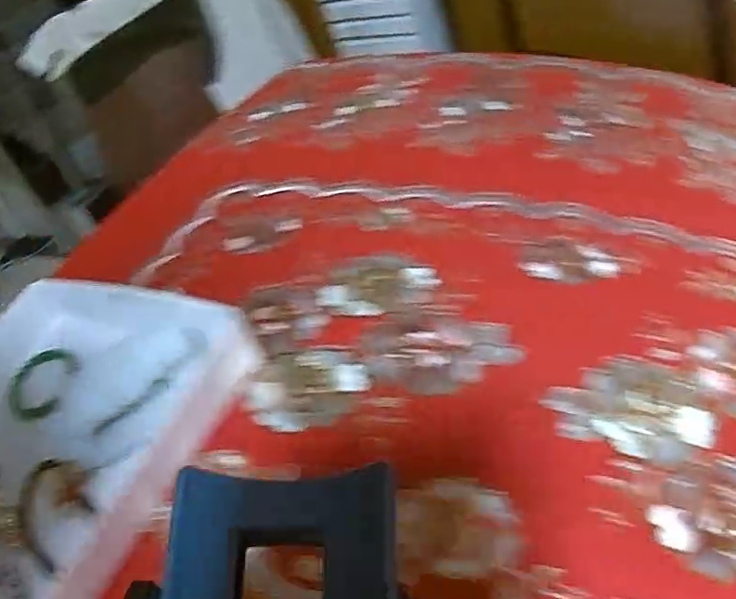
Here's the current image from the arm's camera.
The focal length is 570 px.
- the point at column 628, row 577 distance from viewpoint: 18 centimeters
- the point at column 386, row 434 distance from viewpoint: 25 centimeters
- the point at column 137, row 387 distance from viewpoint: 26 centimeters
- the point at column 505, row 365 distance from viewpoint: 26 centimeters
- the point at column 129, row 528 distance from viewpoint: 23 centimeters
